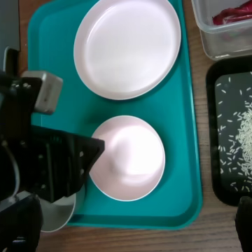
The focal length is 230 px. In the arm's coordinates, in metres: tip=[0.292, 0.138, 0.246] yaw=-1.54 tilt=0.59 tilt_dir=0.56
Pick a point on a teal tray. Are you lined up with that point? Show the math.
Teal tray: pixel (187, 105)
Spot straight below the gripper: (193, 161)
Error right in the image ≈ -0.007 m
Error up in the image ≈ 0.083 m
Image right, in the arm's axes = (cos(yaw), sin(yaw)) = (cos(-1.54), sin(-1.54)) = (0.031, -1.000)
Image up, in the arm's axes = (-sin(yaw), cos(yaw)) = (1.000, 0.031)
Move = error right × image right + error up × image up = -0.007 × (0.031, -1.000) + 0.083 × (1.000, 0.031) = (0.083, 0.010) m
Target = tip + move = (0.292, 0.138) + (0.083, 0.010) = (0.375, 0.148) m
Distance to move = √(0.083² + 0.010²) = 0.084 m
Lined up (within 0.02 m)? 0.084 ≥ 0.02, so no
